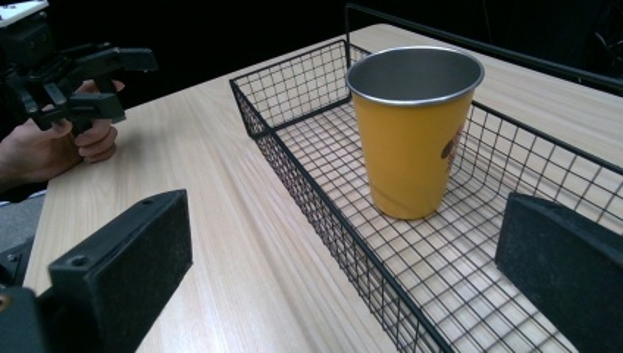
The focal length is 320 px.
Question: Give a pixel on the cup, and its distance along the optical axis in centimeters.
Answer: (410, 125), 18.7 centimeters

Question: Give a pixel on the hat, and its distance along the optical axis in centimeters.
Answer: I don't see the hat anywhere in the frame.

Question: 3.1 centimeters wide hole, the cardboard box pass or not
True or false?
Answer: This photo doesn't show any cardboard box.

